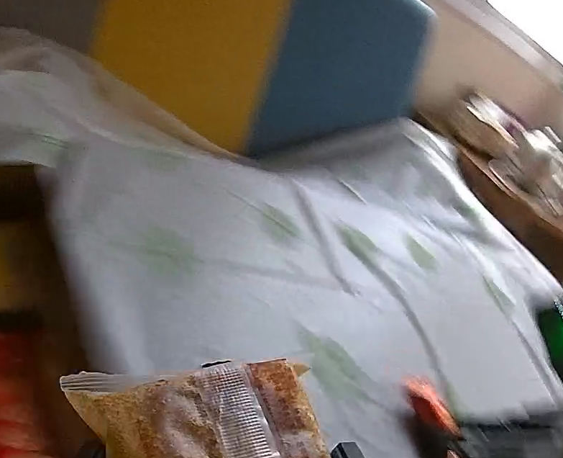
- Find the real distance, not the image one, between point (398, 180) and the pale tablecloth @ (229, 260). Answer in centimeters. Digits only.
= 65.9
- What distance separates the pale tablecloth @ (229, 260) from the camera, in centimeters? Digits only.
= 35.1
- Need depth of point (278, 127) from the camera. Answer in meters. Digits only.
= 1.008
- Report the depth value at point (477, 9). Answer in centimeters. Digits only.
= 125.9
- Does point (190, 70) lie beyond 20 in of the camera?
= yes
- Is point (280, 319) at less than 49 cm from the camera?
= yes
